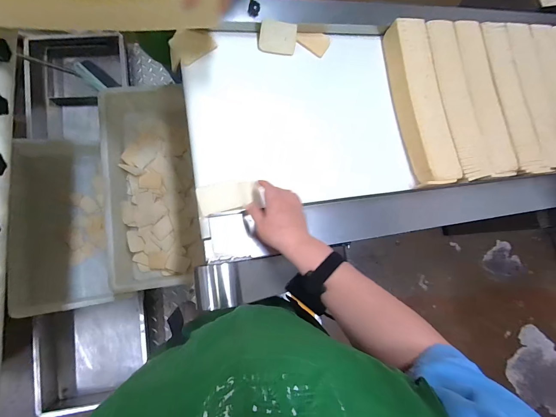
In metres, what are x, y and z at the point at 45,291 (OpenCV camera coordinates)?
(-0.939, 0.337, 1.202)

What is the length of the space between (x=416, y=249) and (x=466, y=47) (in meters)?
1.414

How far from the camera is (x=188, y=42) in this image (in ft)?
1.899

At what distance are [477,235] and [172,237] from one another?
163.9cm

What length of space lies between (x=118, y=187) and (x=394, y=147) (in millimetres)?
898

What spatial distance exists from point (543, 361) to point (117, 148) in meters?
2.505

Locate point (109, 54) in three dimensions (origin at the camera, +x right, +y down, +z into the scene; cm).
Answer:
(-83.4, -76.4, 147.3)

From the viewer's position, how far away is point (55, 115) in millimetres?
1404

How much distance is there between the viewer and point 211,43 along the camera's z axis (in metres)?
0.584

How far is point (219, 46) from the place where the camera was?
0.587m

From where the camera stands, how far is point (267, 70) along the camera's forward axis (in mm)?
639

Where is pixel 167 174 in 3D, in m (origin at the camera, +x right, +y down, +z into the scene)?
(-0.397, -0.121, 1.065)

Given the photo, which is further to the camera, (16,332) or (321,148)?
(16,332)

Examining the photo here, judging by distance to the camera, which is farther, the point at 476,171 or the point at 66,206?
the point at 66,206

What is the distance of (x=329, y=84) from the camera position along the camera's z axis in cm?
67.9

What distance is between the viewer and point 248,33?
0.605 m

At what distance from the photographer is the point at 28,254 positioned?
3.722 ft

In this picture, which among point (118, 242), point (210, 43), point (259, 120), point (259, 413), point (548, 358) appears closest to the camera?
point (259, 413)

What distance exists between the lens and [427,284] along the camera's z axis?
1.702m

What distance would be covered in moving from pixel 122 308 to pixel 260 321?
129.2cm

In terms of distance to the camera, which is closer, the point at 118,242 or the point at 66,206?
the point at 118,242

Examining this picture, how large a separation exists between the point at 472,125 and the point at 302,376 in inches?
25.49

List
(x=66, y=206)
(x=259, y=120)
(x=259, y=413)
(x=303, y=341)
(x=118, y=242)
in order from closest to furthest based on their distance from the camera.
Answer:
(x=259, y=413), (x=303, y=341), (x=259, y=120), (x=118, y=242), (x=66, y=206)
